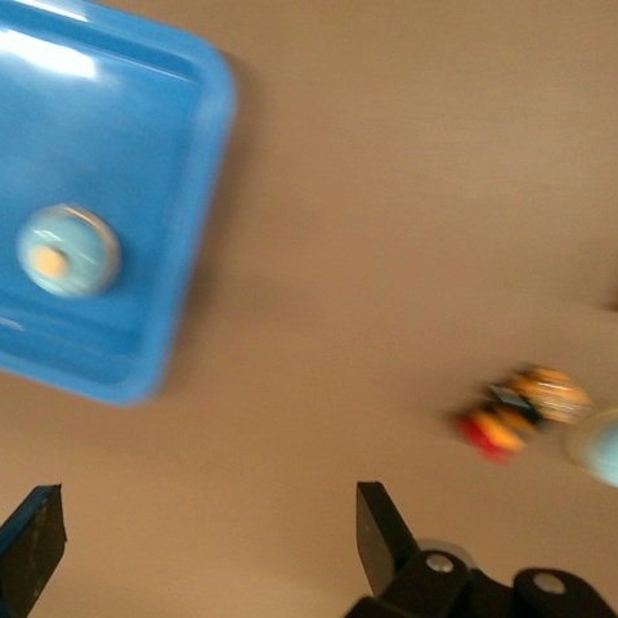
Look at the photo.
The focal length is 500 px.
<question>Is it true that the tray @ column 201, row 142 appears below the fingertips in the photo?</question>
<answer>no</answer>
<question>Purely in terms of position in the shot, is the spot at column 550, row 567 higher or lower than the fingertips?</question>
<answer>lower</answer>
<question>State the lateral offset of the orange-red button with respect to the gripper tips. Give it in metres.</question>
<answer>right: 0.210</answer>
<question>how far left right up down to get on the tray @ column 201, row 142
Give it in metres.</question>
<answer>left: 0.013; up: 0.148</answer>
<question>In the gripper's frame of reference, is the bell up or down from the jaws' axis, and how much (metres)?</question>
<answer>up: 0.080</answer>
